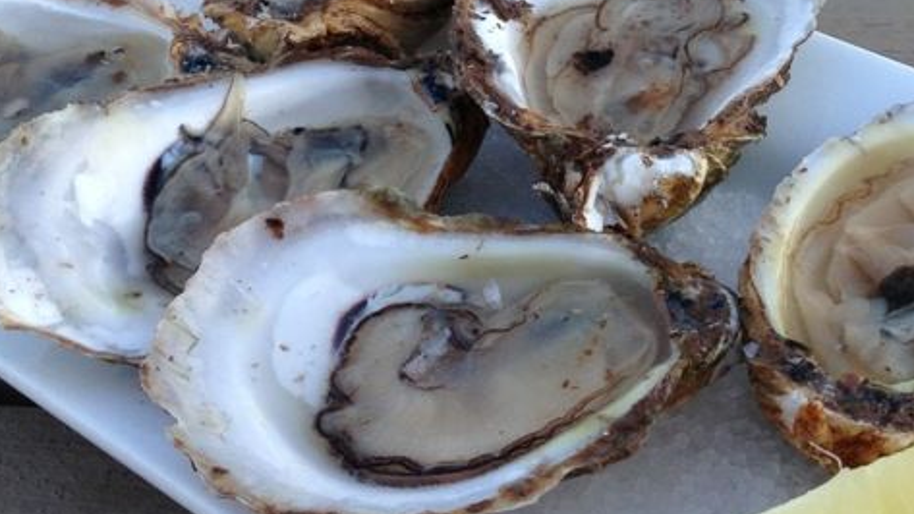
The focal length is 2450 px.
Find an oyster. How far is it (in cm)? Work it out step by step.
Pixel: (420, 360)
Opposite edges: (147, 383), (733, 331)
Apparent size = sqrt((733 - 147)**2 + (383 - 331)**2) = 588 px
Physical size ~ 8.8 cm
Depth = focal length * physical size / apparent size = 2450 * 8.8 / 588 = 36.7 cm
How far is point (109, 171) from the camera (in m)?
0.401
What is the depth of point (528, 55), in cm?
42.7
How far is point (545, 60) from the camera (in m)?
0.429
